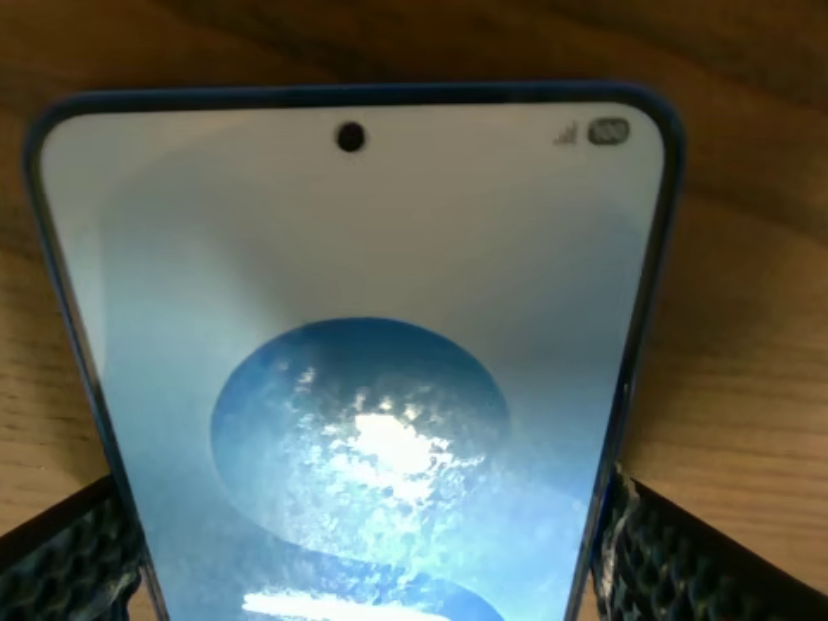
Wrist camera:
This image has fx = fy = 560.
how much to move the arm left or right and up or down so it lines up with the phone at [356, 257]
0.0 in to the left and 1.9 in up
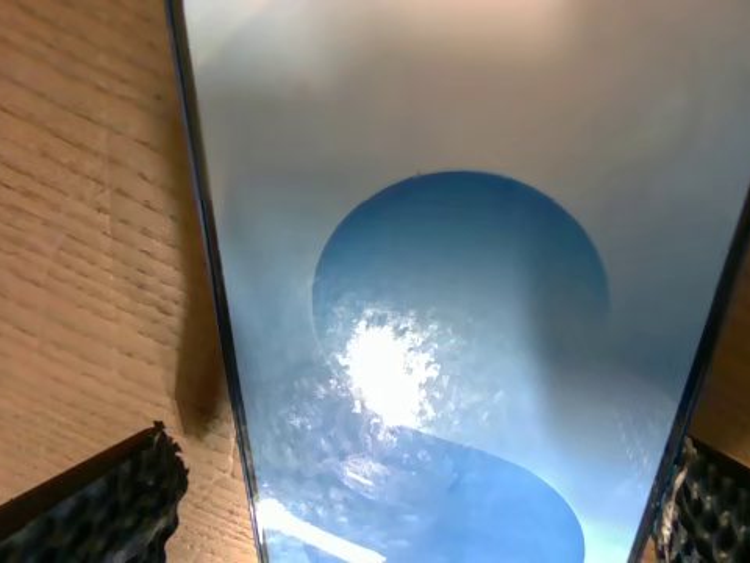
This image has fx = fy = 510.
how much to move the arm left or right and up or down so it lines up with the phone
0.4 in to the right and 2.2 in up
